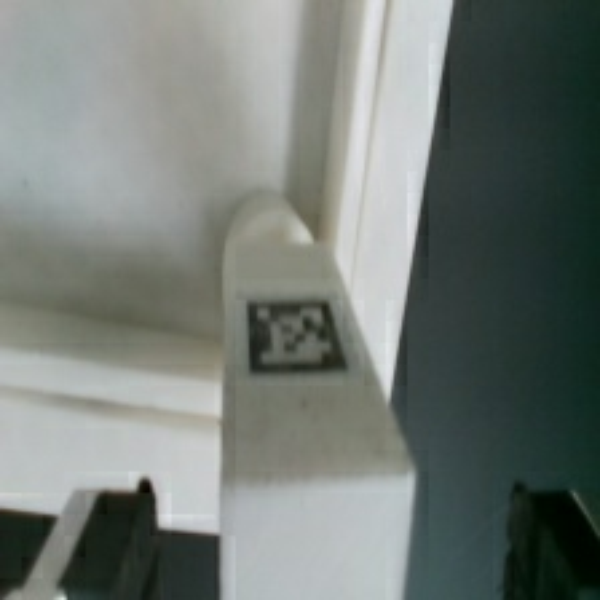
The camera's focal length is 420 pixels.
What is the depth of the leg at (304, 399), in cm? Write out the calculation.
Actual size ≈ 2.9 cm
Edge pixels: (223, 399), (384, 399)
Size in pixels = 384 - 223 = 161 px
Distance from the camera = focal length × actual size / size in pixels = 420 × 2.9 / 161 = 7.6 cm
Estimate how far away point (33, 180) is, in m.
0.14
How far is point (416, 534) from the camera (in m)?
0.20
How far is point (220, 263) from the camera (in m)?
0.16
